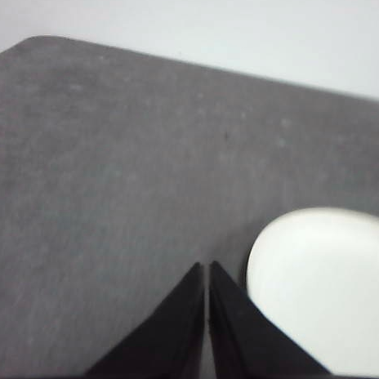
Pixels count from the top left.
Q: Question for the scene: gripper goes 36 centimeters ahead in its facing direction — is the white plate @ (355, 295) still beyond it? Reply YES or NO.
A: NO
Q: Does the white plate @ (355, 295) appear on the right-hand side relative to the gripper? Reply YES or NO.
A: YES
